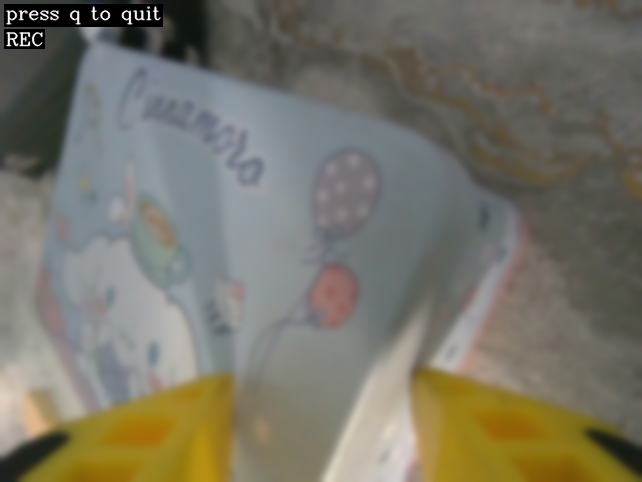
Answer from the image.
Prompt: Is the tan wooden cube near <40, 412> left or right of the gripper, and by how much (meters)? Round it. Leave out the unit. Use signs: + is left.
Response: +0.26

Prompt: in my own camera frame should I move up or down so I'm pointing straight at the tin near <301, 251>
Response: up

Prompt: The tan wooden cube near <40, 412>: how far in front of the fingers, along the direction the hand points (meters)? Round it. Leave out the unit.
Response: 0.19

